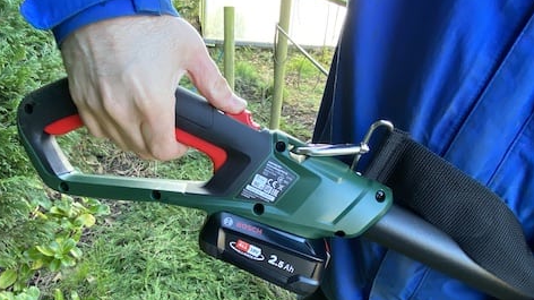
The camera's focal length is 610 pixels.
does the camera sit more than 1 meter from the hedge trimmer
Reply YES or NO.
NO.

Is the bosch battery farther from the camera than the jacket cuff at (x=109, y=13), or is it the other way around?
The bosch battery.

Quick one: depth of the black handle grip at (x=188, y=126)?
0.515 meters.

